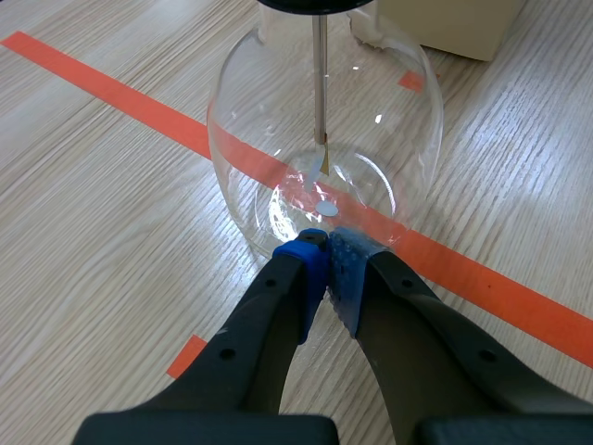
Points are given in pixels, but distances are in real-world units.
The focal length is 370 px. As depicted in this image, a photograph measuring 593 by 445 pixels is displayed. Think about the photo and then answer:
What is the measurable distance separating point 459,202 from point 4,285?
24.7 centimetres

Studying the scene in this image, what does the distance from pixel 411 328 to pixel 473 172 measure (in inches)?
5.83

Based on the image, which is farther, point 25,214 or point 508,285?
point 25,214

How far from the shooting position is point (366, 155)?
0.678 feet

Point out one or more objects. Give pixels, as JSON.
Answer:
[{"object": "inner rod", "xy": [318, 83]}]

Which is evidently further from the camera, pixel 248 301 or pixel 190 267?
pixel 190 267

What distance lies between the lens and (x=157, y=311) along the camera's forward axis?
178mm

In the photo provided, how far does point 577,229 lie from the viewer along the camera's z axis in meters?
0.177

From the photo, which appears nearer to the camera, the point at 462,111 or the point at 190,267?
the point at 190,267

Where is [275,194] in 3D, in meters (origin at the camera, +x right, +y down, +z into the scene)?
(-0.013, -0.019, 0.197)

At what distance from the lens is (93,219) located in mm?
209

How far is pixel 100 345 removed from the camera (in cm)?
17.3

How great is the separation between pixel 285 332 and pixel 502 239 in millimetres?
138

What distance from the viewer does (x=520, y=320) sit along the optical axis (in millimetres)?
159

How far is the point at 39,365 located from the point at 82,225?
0.076 meters

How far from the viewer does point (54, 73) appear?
0.280 m

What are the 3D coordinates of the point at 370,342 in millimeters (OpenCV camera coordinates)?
(20, 32, 105)

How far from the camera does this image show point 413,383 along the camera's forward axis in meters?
0.082
